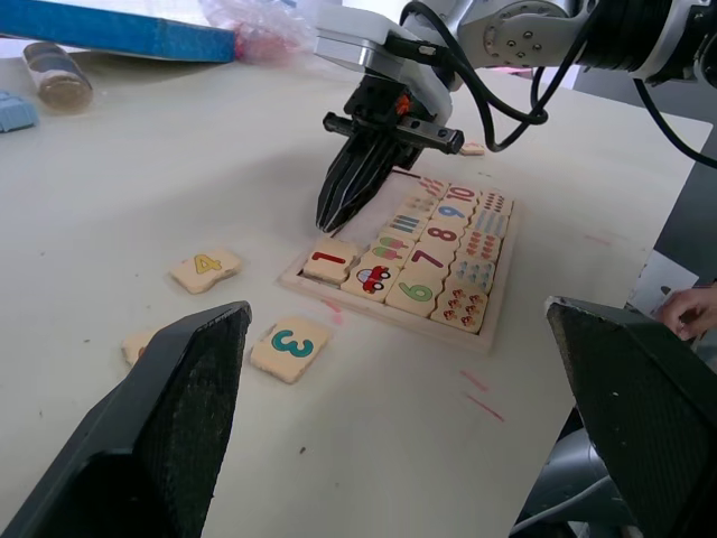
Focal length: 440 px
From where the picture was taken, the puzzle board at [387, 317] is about 9.8in away.
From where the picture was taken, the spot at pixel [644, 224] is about 14.7in away.
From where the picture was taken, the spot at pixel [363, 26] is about 9.7in away.
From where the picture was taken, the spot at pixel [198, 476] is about 2.8in away.
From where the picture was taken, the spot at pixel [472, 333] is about 9.6in away.
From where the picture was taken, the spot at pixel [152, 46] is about 20.4in away.
